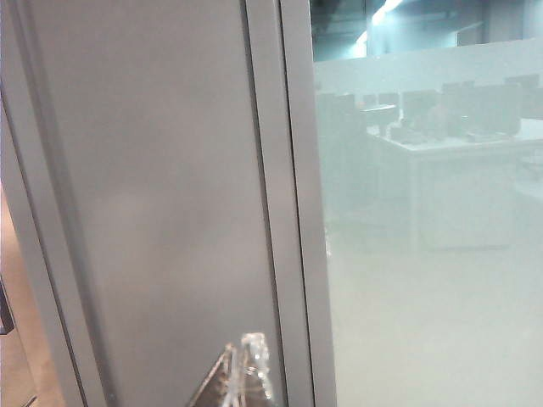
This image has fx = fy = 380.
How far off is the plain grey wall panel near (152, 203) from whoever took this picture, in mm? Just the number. 373
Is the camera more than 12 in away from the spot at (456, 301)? Yep
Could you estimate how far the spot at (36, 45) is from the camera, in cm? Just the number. 34
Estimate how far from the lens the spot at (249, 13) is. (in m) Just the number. 0.32
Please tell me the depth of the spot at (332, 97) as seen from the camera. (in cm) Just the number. 39
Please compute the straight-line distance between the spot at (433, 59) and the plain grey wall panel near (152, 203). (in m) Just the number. 0.30
